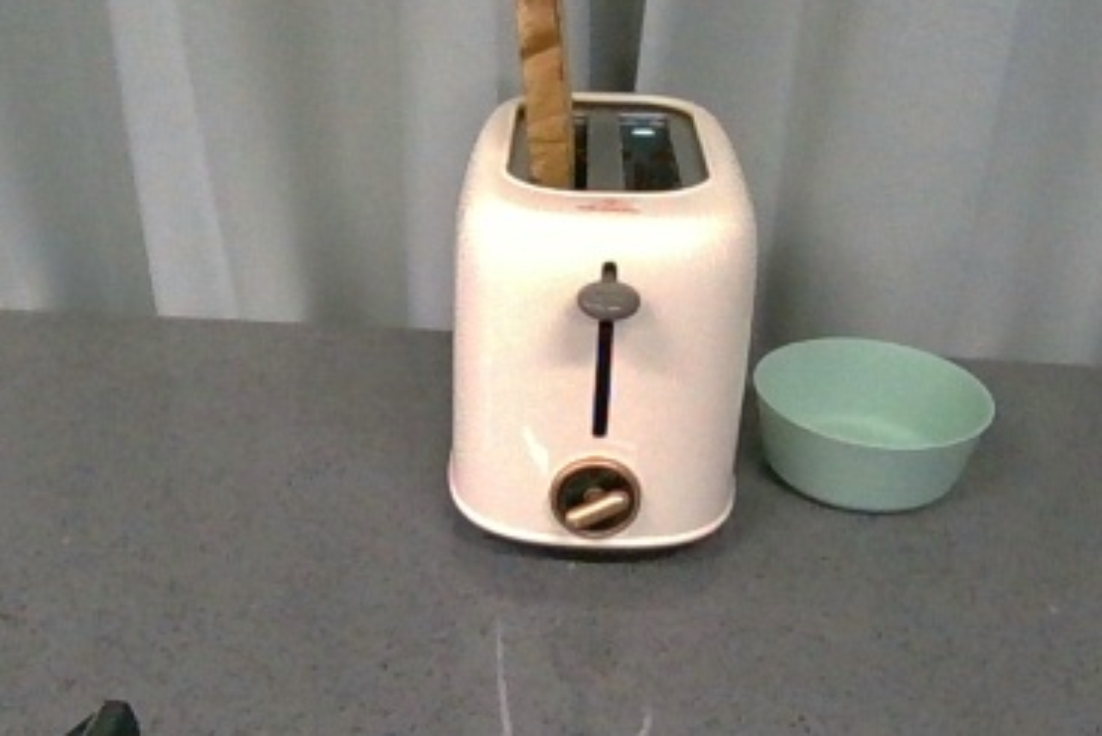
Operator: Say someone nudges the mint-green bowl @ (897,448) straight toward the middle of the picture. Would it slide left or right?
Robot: Left.
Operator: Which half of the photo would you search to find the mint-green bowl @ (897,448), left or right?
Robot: Right.
